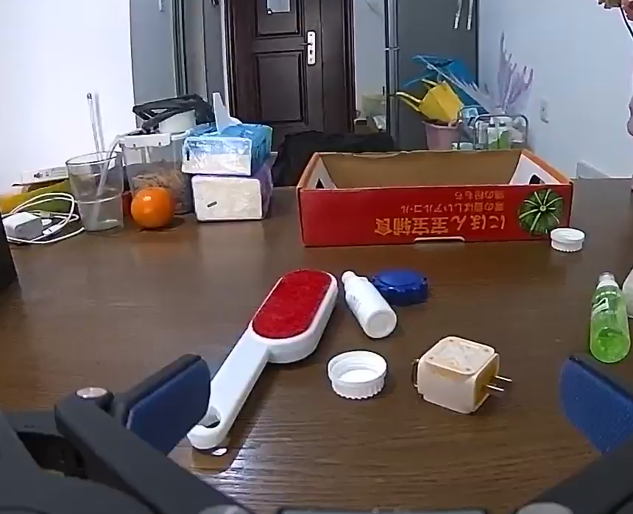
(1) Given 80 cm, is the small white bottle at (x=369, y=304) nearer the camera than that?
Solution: yes
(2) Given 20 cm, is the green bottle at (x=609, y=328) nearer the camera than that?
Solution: no
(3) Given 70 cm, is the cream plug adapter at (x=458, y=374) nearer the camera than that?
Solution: yes
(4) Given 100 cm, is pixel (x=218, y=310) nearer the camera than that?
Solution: yes
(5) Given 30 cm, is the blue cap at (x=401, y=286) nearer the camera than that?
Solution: no
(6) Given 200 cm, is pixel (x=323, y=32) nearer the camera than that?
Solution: no
